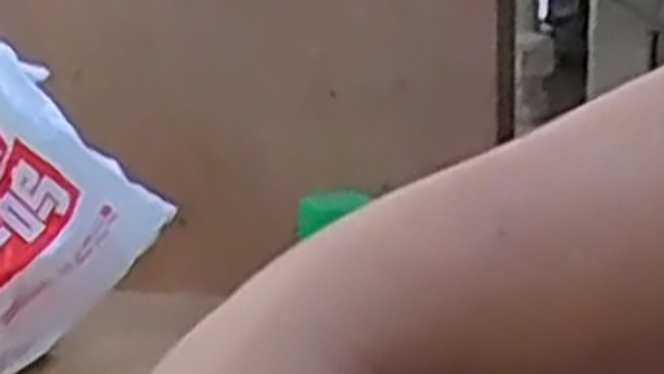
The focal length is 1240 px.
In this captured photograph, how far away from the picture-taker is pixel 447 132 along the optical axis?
1.036m

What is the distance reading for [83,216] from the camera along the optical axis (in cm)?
87.8

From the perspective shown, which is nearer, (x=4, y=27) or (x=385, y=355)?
(x=385, y=355)

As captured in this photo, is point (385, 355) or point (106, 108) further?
point (106, 108)

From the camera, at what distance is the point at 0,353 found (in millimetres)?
903

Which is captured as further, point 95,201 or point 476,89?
point 476,89

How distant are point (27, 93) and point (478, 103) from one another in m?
0.361

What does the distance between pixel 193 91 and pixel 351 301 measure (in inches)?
34.93

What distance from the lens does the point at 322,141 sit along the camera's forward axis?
3.551ft

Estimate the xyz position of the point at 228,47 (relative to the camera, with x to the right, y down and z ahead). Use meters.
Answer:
(-0.089, -0.120, 1.068)

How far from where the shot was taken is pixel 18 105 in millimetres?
873

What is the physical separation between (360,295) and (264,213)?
90.4 centimetres

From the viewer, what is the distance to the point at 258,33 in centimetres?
105.4

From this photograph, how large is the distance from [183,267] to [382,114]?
247 mm

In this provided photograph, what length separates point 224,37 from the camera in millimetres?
1065

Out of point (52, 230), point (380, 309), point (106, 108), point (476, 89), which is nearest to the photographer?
point (380, 309)

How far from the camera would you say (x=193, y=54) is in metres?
1.082

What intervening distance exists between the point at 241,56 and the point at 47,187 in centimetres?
25.9

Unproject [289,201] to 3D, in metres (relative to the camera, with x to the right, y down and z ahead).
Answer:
(-0.038, 0.013, 1.120)

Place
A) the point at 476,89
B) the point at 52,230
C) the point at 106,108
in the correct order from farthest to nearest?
the point at 106,108, the point at 476,89, the point at 52,230

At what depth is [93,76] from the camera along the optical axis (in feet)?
3.632

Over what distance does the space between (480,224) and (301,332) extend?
4.2 centimetres

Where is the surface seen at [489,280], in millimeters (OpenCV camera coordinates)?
(30, 18, 237)
